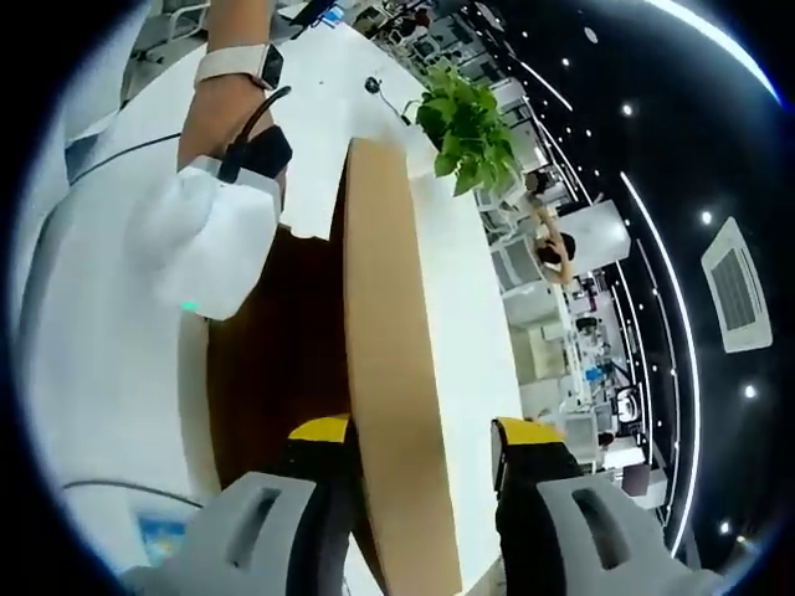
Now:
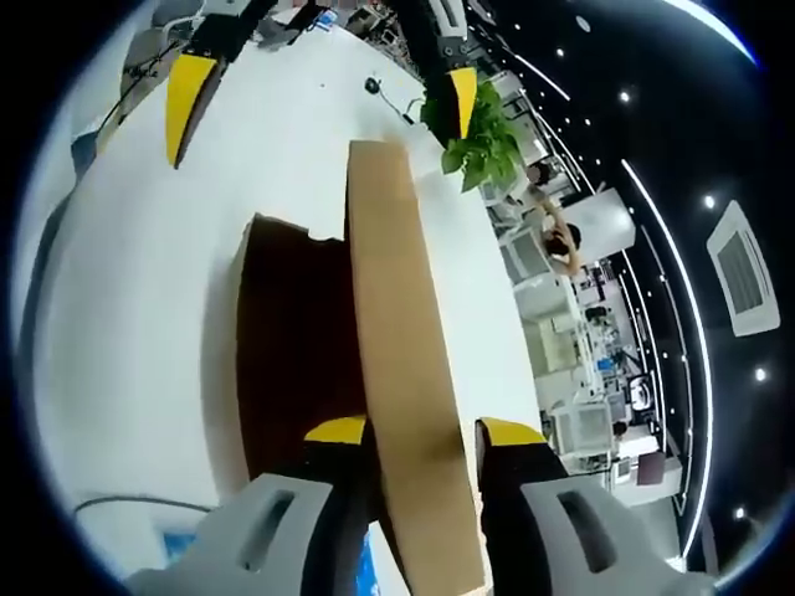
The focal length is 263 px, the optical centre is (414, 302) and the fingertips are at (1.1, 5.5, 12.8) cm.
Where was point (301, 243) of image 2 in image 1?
[284, 240]
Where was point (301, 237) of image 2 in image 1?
[283, 234]
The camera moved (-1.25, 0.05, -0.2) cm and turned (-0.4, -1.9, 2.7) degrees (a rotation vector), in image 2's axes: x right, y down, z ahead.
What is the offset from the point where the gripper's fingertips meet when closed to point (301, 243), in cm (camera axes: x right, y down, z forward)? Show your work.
Same point in image 1: (284, 240)
Lens distortion: too large to triangulate
Depth by eye ~ 24.2 cm
Right of the camera ~ -11.4 cm
Down from the camera ~ -5.9 cm
From the fingertips = (right, down, depth) - fingertips = (-11.4, -5.9, 24.2) - (1.1, 5.5, 12.8) = (-12.5, -11.4, 11.4) cm
Between the fingers? no
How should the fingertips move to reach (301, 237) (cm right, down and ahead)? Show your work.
Same point in image 1: (283, 234)
Lens distortion: too large to triangulate
Depth by eye ~ 23.8 cm
Right of the camera ~ -11.3 cm
Down from the camera ~ -6.5 cm
From the fingertips = (right, down, depth) - fingertips = (-11.3, -6.5, 23.8) - (1.1, 5.5, 12.8) = (-12.4, -12.0, 11.0) cm
Between the fingers? no
